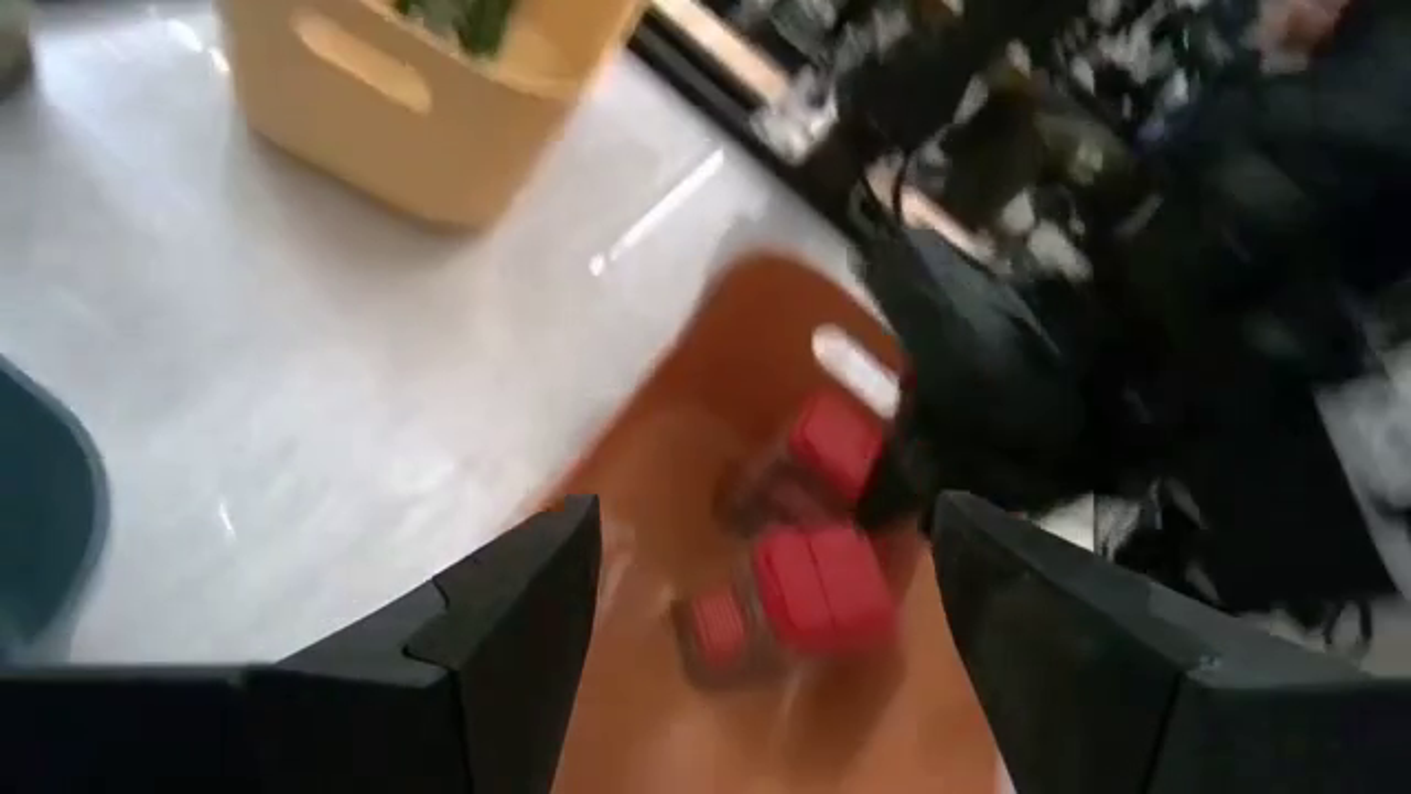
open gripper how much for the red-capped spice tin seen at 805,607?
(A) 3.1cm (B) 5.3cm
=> B
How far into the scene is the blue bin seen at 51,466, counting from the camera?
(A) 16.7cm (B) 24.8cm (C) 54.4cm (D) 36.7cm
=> A
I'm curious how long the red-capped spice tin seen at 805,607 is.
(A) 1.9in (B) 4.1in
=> B
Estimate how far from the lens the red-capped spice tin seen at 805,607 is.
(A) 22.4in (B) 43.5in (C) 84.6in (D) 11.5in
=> D
